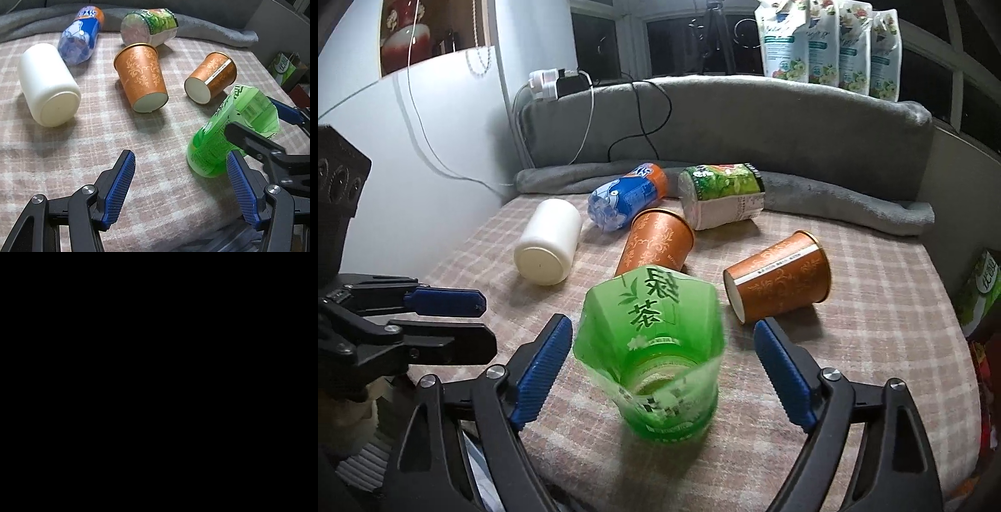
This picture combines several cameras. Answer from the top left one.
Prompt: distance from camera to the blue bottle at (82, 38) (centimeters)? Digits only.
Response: 24.7

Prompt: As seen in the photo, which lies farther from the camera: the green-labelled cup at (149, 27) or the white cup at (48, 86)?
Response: green-labelled cup

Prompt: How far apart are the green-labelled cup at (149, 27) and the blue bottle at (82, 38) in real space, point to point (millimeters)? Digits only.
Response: 114

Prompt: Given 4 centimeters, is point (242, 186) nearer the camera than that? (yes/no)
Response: No.

